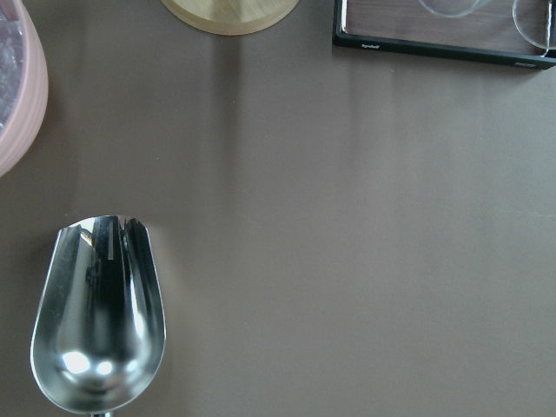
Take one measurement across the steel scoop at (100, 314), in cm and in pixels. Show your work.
True size ≈ 9.3 cm
Endpoints: (39, 305), (164, 325)
Size in the image = √((164 − 39)² + (325 − 305)²) = 127 px
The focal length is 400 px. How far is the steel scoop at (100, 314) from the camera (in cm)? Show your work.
Distance = focal length × true size / size in the image = 400 × 9.3 / 127 = 29.3 cm
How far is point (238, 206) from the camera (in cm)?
34.4
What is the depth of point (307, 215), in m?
0.348
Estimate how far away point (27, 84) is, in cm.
24.7
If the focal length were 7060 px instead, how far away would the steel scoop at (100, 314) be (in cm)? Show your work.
Distance = focal length × true size / size in the image = 7060 × 9.3 / 127 = 517.0 cm
